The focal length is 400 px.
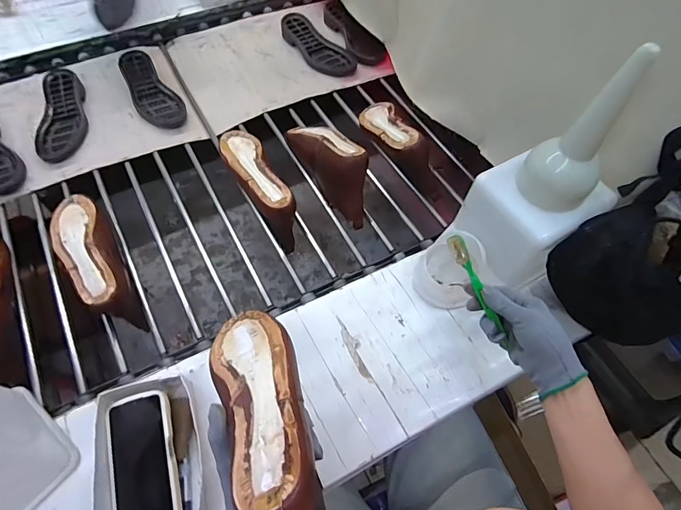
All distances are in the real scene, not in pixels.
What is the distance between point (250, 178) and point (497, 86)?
437 millimetres

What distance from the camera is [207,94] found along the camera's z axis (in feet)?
2.975

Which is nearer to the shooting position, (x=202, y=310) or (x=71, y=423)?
(x=71, y=423)

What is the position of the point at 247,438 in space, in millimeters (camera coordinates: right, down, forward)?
(-74, 146, 314)

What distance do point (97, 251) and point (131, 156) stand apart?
258 mm

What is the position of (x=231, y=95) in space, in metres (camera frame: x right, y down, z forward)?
(-0.247, -0.362, 0.898)

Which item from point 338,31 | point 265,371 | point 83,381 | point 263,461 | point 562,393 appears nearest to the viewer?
point 263,461

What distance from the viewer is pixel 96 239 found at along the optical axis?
24.80 inches

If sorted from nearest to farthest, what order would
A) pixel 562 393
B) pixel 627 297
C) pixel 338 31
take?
pixel 562 393
pixel 627 297
pixel 338 31

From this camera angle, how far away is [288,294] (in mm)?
828

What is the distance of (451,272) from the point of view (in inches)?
23.66

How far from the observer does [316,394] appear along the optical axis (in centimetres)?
54.6

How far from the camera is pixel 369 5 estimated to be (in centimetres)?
86.2

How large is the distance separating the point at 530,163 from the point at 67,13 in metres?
1.141

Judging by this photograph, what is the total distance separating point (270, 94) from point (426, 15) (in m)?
0.368

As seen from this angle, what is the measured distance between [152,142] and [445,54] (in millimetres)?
594

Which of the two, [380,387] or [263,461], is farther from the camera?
[380,387]

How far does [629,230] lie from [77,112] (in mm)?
992

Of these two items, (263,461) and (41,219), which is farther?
(41,219)

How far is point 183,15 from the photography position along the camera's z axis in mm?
1016

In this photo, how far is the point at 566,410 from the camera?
0.421 m

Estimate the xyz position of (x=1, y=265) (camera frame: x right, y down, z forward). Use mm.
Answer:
(-535, 16, 626)

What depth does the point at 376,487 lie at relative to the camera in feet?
2.216
